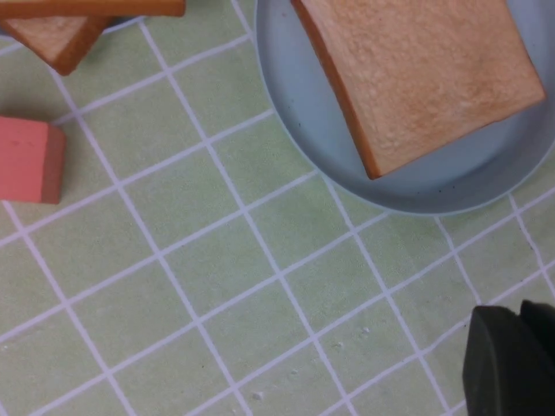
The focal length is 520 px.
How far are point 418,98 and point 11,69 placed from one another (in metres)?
0.201

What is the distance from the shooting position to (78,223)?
261 millimetres

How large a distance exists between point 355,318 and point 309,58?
0.482 feet

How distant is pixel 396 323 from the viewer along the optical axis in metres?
0.293

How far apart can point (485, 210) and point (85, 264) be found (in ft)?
0.742

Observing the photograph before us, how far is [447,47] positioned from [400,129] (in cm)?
5.1

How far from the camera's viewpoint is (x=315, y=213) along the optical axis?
0.941ft

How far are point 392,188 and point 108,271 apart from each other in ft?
0.517

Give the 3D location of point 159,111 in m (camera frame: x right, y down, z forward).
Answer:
(-0.060, -0.049, 0.273)

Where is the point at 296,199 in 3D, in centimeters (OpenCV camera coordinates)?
(1.1, -0.5, 28.5)

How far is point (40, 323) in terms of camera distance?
255 millimetres

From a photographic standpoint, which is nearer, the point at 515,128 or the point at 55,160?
the point at 55,160

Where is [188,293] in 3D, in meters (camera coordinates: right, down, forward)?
(-0.045, 0.044, 0.270)

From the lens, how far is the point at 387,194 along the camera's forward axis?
0.960ft

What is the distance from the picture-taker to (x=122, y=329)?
0.262 metres

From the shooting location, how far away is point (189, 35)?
0.913 feet

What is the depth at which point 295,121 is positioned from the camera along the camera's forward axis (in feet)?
0.936

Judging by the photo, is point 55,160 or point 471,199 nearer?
point 55,160

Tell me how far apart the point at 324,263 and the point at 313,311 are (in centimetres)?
2.7

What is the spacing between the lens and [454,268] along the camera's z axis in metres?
0.303
